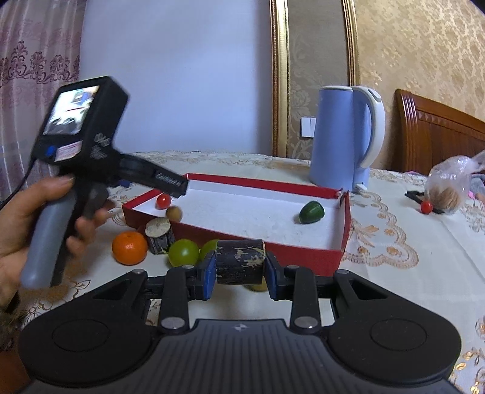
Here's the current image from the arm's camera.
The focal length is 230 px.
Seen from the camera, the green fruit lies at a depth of 31.8 cm.
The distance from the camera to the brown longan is 31.8 cm.
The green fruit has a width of 4.3 cm.
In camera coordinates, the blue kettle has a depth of 42.9 cm.
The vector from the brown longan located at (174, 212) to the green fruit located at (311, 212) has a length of 19.8 cm.
